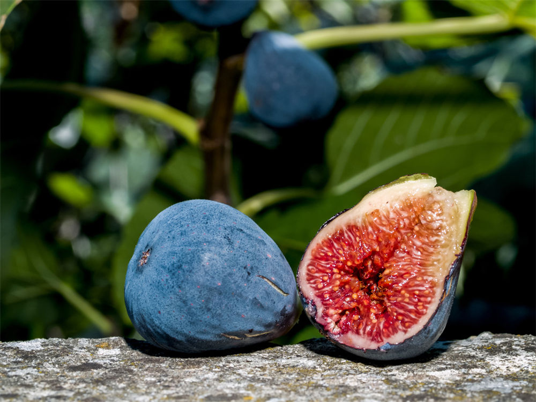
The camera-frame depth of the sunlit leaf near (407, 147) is 32.2 cm.
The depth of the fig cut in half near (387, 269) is 23.6 cm.
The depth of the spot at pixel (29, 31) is 33.4 cm.
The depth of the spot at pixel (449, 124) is 31.5 cm.
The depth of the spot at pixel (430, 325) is 20.8 cm.
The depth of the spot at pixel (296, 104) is 26.7 cm.
